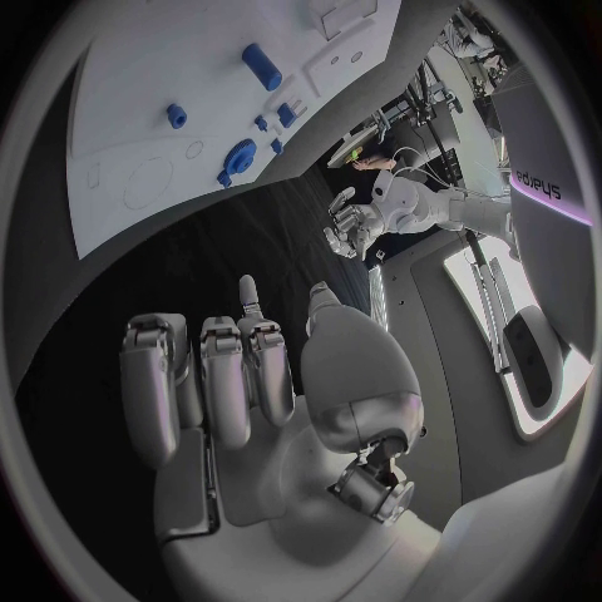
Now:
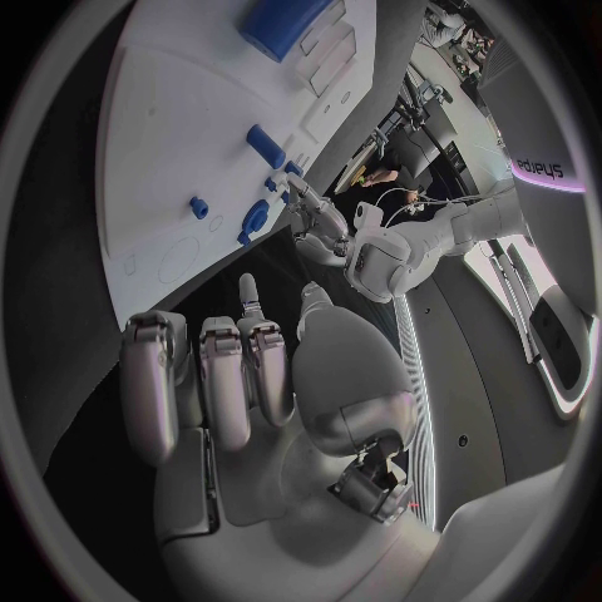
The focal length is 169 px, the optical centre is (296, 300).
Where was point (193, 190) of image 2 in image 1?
[172, 95]
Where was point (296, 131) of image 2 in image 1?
[298, 72]
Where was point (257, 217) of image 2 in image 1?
[242, 157]
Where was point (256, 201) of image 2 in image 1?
[243, 138]
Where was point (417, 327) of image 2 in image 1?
[389, 317]
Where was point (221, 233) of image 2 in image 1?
[199, 165]
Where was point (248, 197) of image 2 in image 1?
[235, 131]
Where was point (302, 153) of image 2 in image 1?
[301, 100]
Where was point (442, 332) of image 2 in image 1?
[413, 326]
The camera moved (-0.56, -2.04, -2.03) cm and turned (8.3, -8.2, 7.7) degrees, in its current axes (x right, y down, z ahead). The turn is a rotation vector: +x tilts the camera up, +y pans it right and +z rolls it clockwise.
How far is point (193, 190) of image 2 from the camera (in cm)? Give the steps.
In image 1: (172, 95)
Lens distortion: too large to triangulate
Depth ≈ 11.5 cm
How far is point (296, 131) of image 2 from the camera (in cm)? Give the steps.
In image 1: (298, 72)
Lens distortion: too large to triangulate
Depth ≈ 19.4 cm
